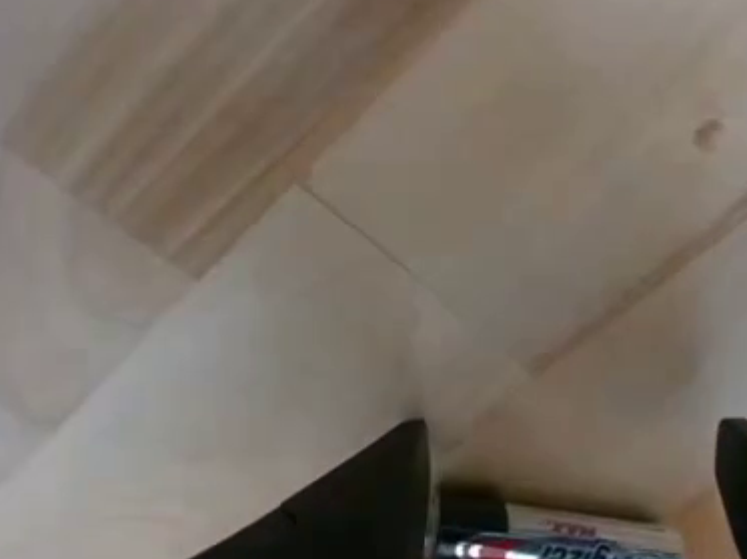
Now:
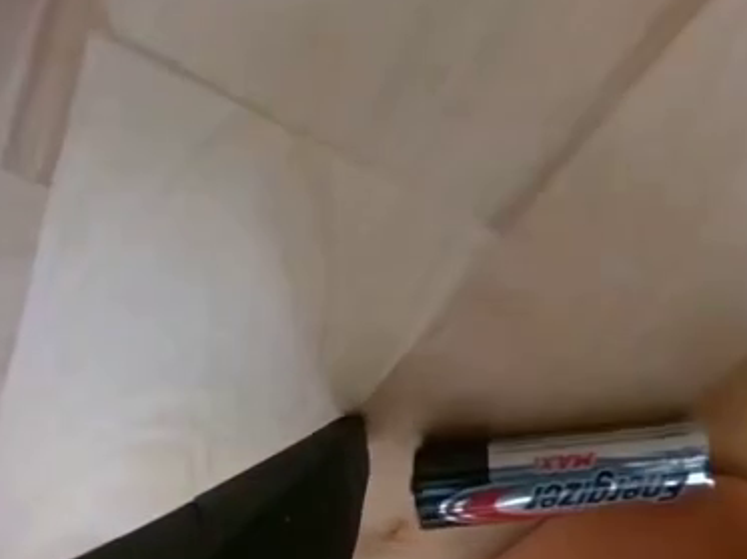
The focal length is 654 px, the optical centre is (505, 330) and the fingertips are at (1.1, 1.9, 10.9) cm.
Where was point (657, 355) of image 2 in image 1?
[639, 469]
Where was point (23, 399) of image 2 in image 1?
[55, 456]
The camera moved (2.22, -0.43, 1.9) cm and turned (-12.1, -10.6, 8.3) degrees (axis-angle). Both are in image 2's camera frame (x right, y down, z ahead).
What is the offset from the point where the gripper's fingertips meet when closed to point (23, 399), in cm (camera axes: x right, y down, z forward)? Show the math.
Same point in image 1: (55, 456)
Lens distortion: small
With the camera's turn undone = (55, 456) rotated by (12.1, 10.6, -8.3) degrees = (233, 359)
Disparity in x = 233 - 23 = 210 px
Pixels from centre = 233 - 505 = -272 px
Depth = (focal length * move right - pixels from centre * move ahead) / disparity = (654 * 2.22 - (-272) * 1.9) / 210 = (1451.88 - (-516.8)) / 210 = 1968.68 / 210 = 9.4 cm
Right of the camera = (x - centre x) * depth / focal length = (23 - 505) * 9.4 / 654 = -6.9 cm
Down from the camera = (y - centre y) * depth / focal length = (399 - 330) * 9.4 / 654 = 1.0 cm
Offset = (right, down, depth) - fingertips = (-6.9, 1.0, 9.4) - (1.1, 1.9, 10.9) = (-8.0, -0.9, -1.5) cm
Between the fingers? no
